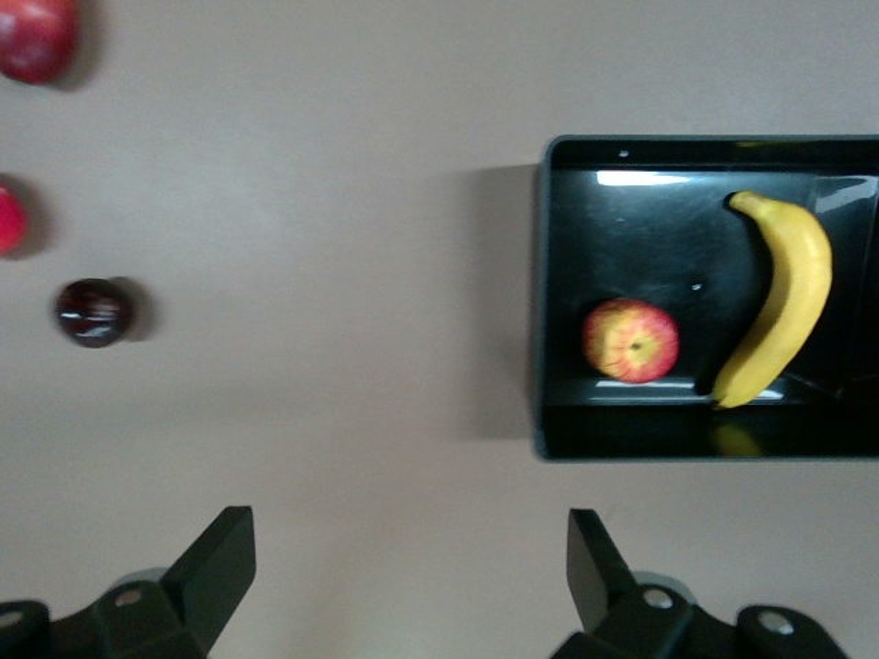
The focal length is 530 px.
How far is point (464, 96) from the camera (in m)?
0.449
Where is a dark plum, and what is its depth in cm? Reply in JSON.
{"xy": [92, 309], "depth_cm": 44.2}
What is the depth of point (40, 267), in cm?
48.5
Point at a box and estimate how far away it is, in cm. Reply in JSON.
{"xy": [577, 273], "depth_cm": 48.0}
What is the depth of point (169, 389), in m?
0.511
